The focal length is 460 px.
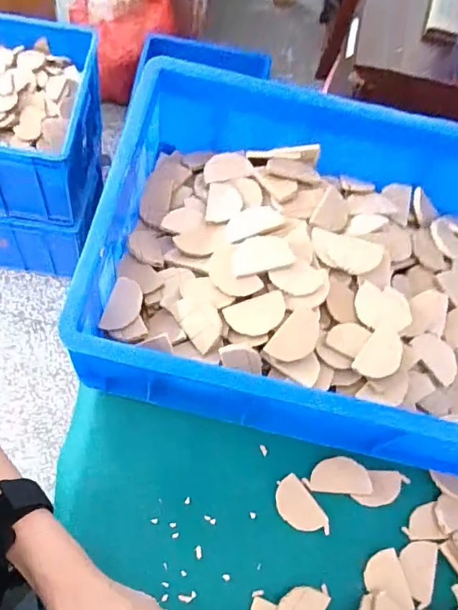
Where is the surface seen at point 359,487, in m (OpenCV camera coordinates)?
(0.151, 0.221, 0.533)

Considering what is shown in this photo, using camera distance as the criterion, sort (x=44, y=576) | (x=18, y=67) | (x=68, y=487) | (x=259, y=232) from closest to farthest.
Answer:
(x=44, y=576) → (x=68, y=487) → (x=259, y=232) → (x=18, y=67)

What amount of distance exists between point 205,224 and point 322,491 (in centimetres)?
36.4

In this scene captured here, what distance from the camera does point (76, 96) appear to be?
1.319 meters

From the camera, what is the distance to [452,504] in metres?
0.551

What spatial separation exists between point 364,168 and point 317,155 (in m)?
0.083

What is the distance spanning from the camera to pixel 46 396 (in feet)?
4.227

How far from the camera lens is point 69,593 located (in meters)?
0.224

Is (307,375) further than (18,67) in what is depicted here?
No

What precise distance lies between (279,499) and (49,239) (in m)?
1.125

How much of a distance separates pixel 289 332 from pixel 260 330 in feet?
0.105

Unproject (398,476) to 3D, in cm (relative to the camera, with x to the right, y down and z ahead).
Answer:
(20.2, 21.7, 56.2)

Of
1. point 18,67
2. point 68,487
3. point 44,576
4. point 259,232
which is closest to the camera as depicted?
point 44,576

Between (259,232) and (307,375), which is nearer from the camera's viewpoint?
(307,375)

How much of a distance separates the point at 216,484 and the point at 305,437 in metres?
0.124

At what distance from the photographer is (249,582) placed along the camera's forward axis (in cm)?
46.2

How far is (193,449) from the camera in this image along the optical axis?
1.748 ft

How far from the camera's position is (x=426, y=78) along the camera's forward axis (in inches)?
40.98

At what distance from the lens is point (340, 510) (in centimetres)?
52.6

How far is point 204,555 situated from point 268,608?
9.0 cm

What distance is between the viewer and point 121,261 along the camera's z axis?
0.604 meters

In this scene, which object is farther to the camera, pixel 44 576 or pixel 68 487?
pixel 68 487

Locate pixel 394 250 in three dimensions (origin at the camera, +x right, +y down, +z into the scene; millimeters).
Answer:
(203, -46, 690)
